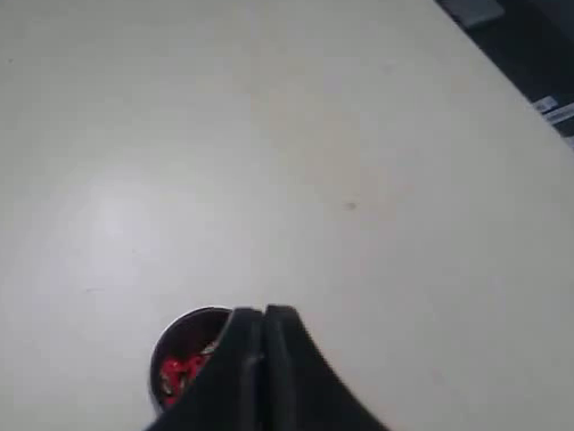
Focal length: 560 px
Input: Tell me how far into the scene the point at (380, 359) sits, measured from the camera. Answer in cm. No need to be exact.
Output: about 38 cm
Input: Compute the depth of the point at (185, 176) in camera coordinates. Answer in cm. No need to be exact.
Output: about 46 cm
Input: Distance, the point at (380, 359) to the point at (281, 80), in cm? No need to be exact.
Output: about 27 cm
